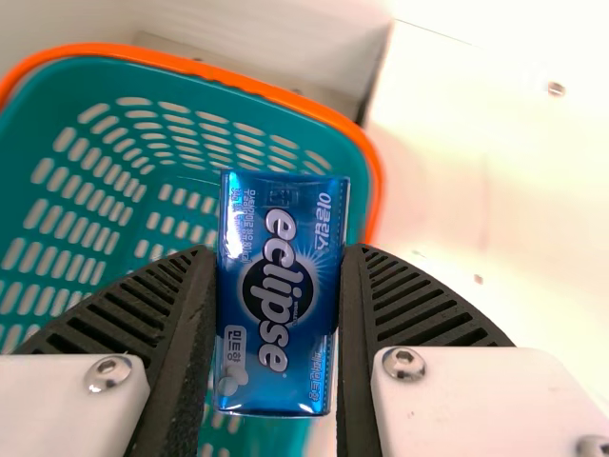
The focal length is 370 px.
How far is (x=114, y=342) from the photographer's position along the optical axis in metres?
0.080

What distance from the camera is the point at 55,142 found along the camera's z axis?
288 mm

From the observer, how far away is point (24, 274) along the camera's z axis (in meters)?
0.299

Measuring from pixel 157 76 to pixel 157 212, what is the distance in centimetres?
19.5

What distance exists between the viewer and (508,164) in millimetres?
346

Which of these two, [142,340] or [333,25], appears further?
[333,25]

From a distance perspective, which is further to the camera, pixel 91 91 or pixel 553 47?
pixel 553 47

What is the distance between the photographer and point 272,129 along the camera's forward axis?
0.319 metres

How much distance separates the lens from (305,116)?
0.289 metres

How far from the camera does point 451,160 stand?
34.0 centimetres

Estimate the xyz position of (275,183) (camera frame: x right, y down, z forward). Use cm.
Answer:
(-0.9, -1.2, 11.2)

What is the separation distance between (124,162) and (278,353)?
1.088 feet

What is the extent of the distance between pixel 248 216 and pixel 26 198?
10.00 inches

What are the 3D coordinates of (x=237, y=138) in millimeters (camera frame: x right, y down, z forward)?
(-63, -80, 351)

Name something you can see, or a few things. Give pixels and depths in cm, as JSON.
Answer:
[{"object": "blue box", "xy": [276, 295], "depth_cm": 11.3}]

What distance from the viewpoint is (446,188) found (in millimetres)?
334

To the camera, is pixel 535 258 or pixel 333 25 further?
pixel 333 25

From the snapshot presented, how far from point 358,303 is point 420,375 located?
1.27 inches
